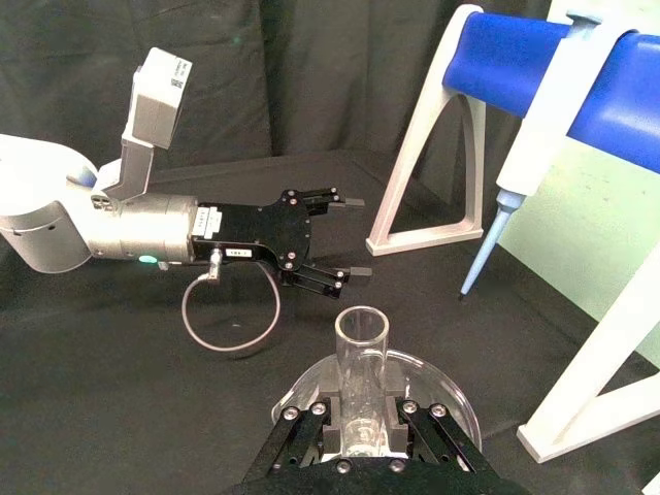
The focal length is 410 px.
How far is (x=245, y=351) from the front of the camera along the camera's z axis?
0.376m

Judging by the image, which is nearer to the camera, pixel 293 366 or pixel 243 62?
pixel 293 366

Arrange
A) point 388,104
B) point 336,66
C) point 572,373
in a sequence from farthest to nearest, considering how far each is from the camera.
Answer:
point 388,104, point 336,66, point 572,373

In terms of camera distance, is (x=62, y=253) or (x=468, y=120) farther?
(x=468, y=120)

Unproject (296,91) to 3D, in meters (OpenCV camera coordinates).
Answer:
(-0.057, -0.275, 0.710)

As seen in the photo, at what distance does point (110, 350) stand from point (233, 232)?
0.550ft

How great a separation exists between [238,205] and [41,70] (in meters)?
0.464

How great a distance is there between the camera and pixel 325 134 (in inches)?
30.36

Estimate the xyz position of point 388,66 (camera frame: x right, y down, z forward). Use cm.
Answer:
(10.5, -32.2, 71.7)

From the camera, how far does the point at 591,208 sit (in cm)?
71.2

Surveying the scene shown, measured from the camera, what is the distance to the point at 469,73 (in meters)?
0.377

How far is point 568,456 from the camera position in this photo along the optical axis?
30.4 centimetres

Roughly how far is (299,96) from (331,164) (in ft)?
0.431

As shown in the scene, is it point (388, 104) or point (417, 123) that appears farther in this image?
point (388, 104)

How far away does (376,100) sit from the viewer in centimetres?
75.2

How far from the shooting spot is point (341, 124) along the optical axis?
76.8cm

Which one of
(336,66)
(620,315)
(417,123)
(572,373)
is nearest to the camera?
(620,315)

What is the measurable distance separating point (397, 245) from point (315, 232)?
0.370 feet

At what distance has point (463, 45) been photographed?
385 mm

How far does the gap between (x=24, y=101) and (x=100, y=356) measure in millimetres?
461

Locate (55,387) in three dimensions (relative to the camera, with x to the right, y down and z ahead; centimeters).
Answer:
(-23.0, 11.7, 33.8)

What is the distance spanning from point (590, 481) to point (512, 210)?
0.666 feet

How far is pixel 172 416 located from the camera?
320 millimetres
